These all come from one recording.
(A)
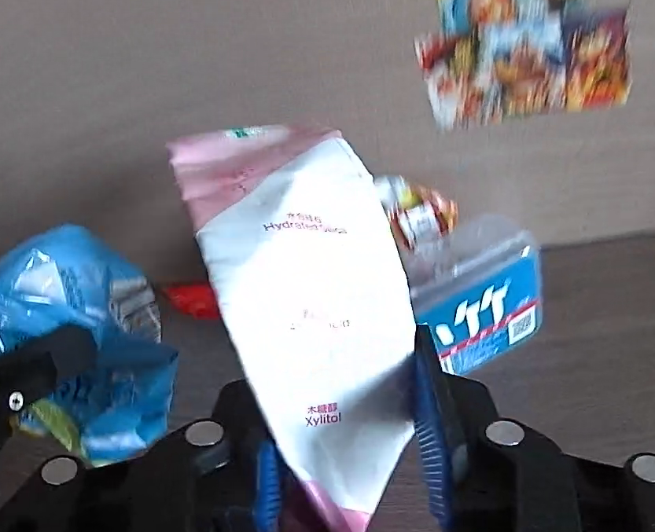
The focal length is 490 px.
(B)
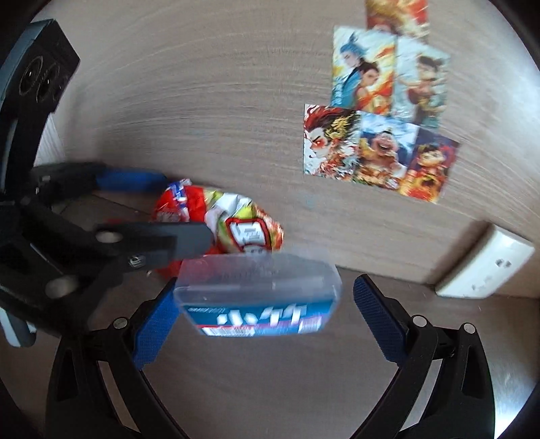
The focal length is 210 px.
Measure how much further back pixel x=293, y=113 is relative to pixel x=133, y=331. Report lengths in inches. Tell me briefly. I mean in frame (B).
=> 1.2 inches.
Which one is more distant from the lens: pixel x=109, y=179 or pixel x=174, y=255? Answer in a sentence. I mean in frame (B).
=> It would be pixel x=109, y=179.
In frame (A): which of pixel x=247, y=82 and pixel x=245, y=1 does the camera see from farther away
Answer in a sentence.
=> It would be pixel x=247, y=82.
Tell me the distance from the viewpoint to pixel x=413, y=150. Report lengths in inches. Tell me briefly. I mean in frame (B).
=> Looks like 3.2 inches.
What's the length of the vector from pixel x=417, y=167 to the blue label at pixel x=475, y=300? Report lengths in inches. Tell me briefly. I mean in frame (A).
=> Around 2.8 inches, point to point.
